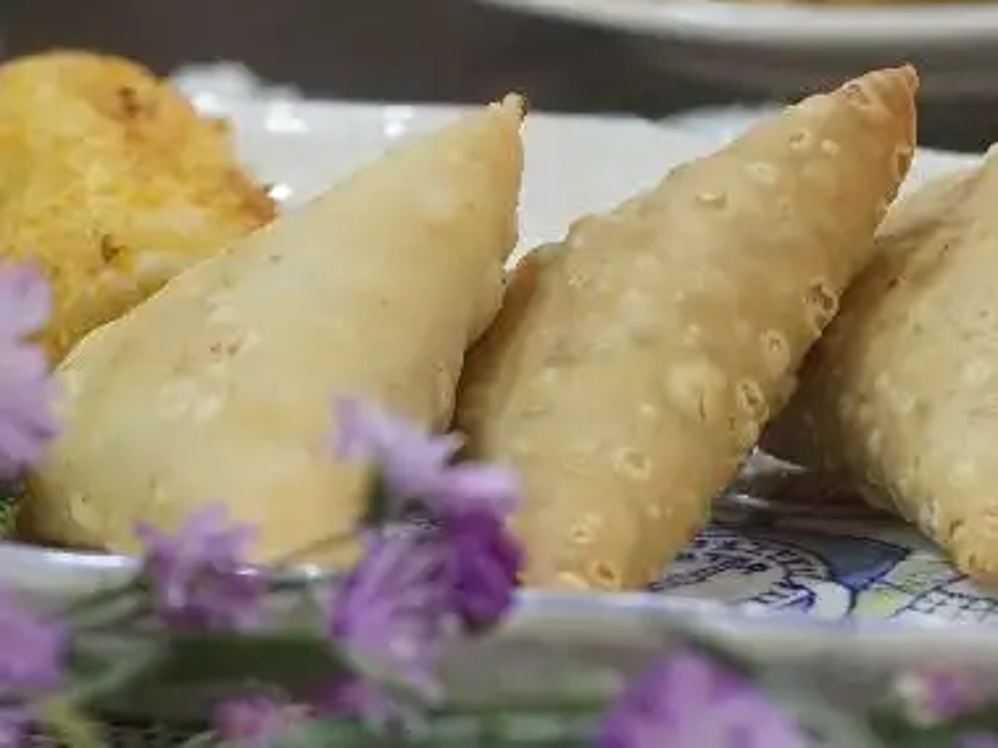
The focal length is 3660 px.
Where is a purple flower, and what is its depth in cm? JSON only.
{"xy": [396, 612], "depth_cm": 57.7}
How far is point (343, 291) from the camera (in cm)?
76.9
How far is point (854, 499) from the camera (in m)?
0.827
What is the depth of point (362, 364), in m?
0.749
